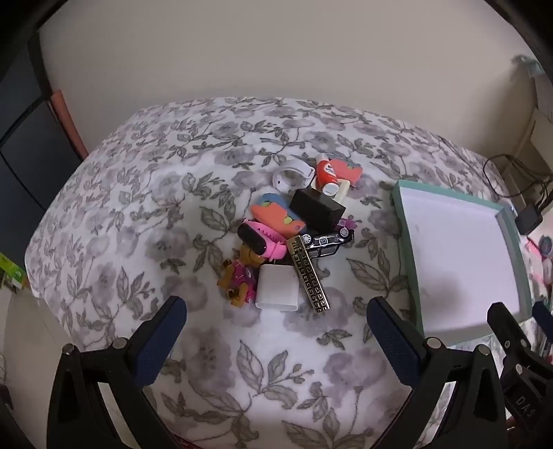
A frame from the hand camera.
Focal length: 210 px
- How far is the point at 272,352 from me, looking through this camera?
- Approx. 19.3 cm
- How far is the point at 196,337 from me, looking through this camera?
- Approx. 20.2 cm
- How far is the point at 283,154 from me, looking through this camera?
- Approx. 34.8 cm
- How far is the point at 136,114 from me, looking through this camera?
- Approx. 57.8 cm
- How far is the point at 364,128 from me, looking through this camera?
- Approx. 39.1 cm
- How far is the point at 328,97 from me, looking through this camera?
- Approx. 45.4 cm
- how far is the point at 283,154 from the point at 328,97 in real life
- Approx. 27.5 cm
